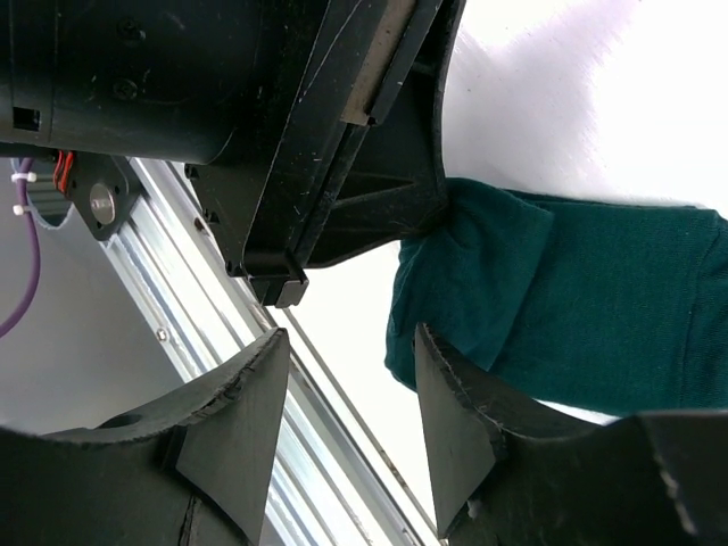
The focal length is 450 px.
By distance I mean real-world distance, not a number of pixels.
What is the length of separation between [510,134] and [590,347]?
89 mm

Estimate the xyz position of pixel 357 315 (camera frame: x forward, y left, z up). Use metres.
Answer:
(0.239, 0.005, -0.021)

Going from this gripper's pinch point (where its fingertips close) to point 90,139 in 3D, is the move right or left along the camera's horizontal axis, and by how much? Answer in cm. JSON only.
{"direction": "left", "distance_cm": 4.3}

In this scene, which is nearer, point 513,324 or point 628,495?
point 628,495

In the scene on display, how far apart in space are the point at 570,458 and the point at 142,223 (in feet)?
1.10

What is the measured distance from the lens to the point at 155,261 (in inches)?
12.61

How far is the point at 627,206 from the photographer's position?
160mm

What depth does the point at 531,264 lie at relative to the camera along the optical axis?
0.17 metres

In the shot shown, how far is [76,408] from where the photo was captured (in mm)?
438

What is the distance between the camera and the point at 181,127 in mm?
81

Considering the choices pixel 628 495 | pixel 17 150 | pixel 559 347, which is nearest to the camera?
pixel 628 495

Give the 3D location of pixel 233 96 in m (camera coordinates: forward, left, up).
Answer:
(0.080, 0.024, 0.032)

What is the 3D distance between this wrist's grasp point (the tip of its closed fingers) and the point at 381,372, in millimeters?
96

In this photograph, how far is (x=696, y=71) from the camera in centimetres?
14.4

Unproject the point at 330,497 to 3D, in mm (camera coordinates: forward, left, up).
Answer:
(280, 22, -139)

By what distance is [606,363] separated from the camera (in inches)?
6.61

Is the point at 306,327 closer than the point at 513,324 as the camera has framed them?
No

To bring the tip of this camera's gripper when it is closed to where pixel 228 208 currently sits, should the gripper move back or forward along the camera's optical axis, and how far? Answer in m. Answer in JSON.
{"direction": "back", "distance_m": 0.048}

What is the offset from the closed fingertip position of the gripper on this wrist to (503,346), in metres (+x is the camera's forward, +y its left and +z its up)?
(0.035, -0.061, -0.010)

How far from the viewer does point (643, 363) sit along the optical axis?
0.530ft

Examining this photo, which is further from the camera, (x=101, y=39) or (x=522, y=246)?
(x=522, y=246)

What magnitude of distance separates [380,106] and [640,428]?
73 mm

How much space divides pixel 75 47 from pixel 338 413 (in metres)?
0.23

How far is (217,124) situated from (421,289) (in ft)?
0.36

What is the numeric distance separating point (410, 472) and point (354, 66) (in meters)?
0.22

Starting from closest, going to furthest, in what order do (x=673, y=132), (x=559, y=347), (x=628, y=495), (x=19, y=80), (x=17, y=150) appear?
(x=628, y=495) → (x=19, y=80) → (x=673, y=132) → (x=559, y=347) → (x=17, y=150)

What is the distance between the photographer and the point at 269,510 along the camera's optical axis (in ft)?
1.04
